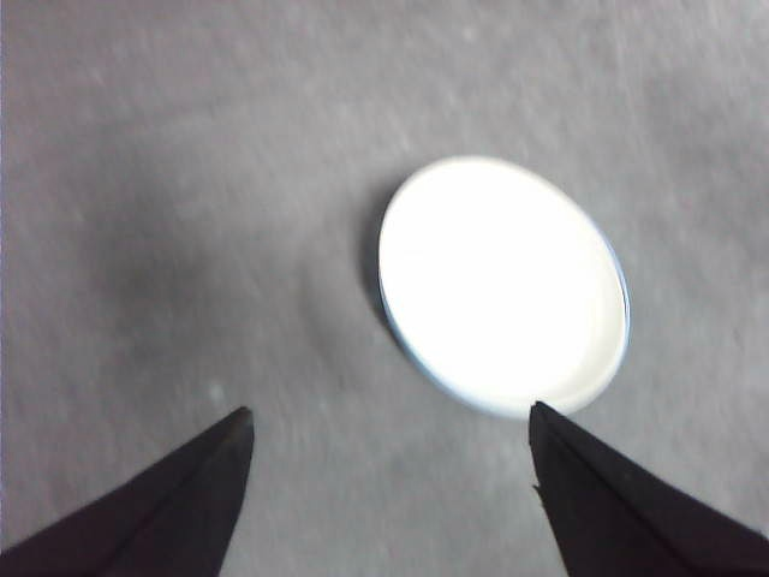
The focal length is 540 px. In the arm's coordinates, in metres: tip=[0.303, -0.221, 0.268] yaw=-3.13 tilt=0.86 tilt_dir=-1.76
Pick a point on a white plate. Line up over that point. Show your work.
White plate: pixel (502, 285)
Spot straight below the gripper: (309, 519)
Error right in the picture ≈ 0.140 m
Error up in the picture ≈ 0.171 m
Picture right, in the arm's axes = (cos(yaw), sin(yaw)) = (cos(-3.13), sin(-3.13)) = (-1.000, -0.012)
Picture up, in the arm's axes = (-sin(yaw), cos(yaw)) = (0.012, -1.000)
Move = error right × picture right + error up × picture up = 0.140 × (-1.000, -0.012) + 0.171 × (0.012, -1.000) = (-0.138, -0.173) m
Target = tip + move = (0.303, -0.221) + (-0.138, -0.173) = (0.165, -0.394) m
Length of the move = √((-0.138)² + (-0.173)²) = 0.221 m
Lined up before the move (within 0.02 m)? 0.221 ≥ 0.02, so no
